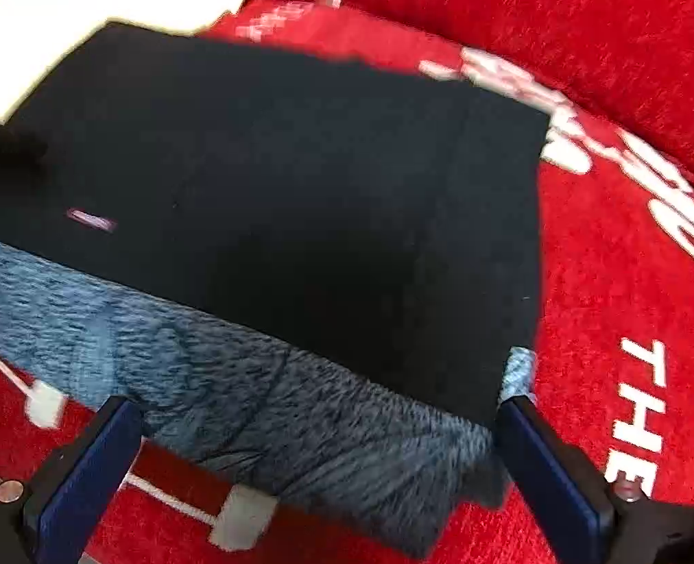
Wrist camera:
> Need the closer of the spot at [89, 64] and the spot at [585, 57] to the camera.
spot at [89, 64]
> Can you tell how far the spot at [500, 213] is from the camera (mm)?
150
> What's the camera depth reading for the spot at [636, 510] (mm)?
58
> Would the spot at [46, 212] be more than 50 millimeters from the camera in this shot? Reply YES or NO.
YES
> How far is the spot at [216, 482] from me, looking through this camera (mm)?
153
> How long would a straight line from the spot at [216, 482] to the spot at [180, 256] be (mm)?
95
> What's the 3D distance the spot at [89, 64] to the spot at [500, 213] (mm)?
221
